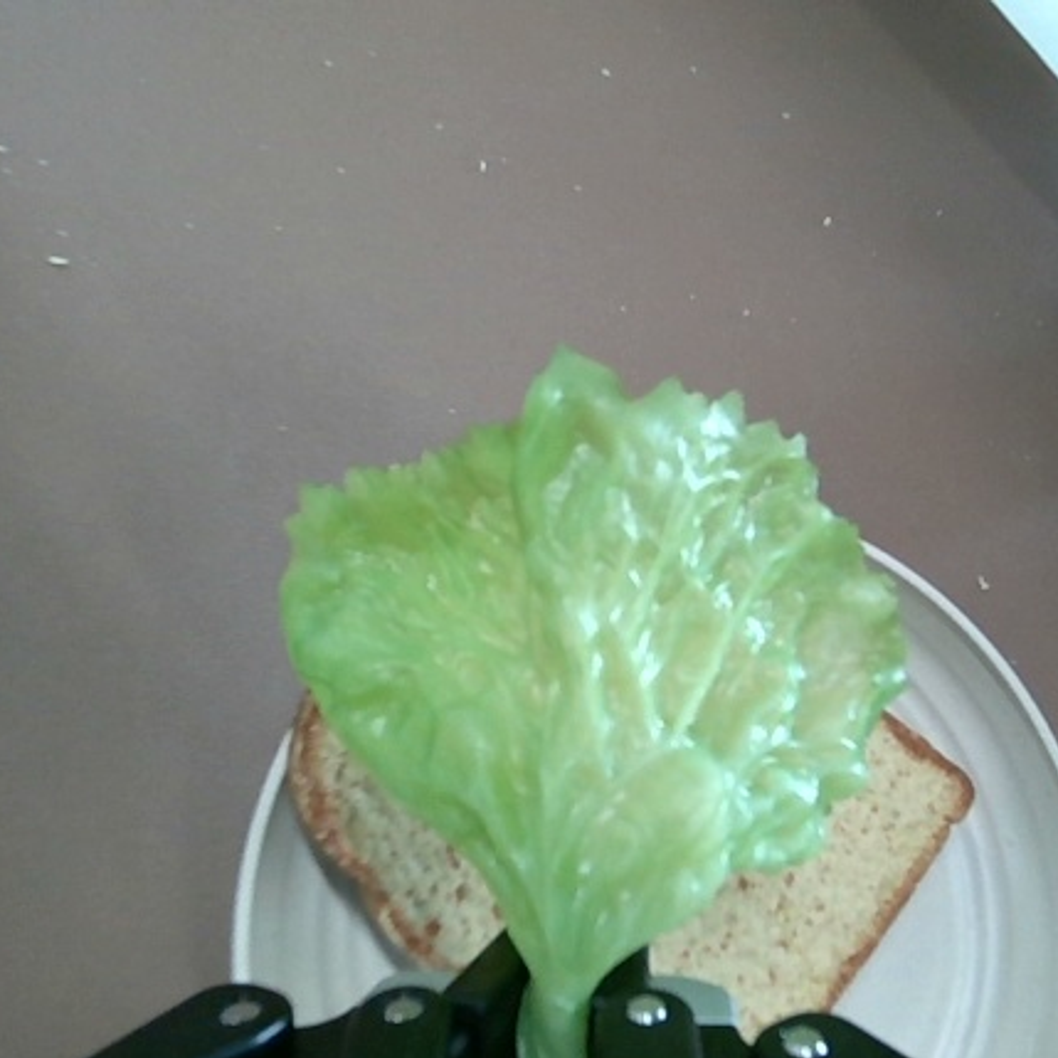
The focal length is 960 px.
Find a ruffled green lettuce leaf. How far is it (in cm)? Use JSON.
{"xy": [598, 642], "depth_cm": 12.9}
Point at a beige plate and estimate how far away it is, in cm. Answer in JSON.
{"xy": [1019, 852], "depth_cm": 24.2}
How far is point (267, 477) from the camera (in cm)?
25.0
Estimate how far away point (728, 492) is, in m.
0.140
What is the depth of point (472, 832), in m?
0.127
